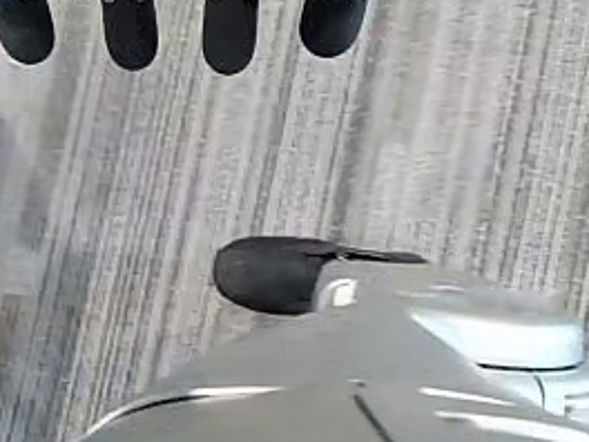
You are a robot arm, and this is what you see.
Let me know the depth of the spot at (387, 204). ~60.0 cm
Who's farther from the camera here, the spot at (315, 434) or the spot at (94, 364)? the spot at (94, 364)
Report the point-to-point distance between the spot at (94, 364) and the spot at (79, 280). ~7.7 cm
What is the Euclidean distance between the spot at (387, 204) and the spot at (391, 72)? ~11.1 cm
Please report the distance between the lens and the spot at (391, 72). ~60.9 cm
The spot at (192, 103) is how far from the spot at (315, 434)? ~53.8 cm
